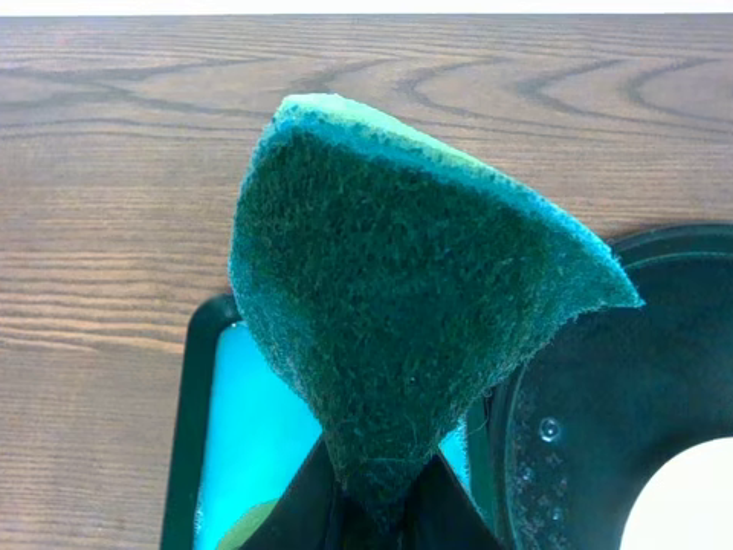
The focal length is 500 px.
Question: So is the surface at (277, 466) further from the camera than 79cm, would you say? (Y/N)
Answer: N.

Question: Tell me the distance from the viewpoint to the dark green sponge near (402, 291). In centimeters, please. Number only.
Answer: 6.4

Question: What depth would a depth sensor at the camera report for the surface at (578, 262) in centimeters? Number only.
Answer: 6.5

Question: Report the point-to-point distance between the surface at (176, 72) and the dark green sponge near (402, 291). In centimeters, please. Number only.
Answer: 48.6

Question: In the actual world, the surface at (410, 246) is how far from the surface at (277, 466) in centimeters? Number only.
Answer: 29.4

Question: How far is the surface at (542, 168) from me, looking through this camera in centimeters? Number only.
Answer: 41.2

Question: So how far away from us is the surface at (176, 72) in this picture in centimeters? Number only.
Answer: 47.0

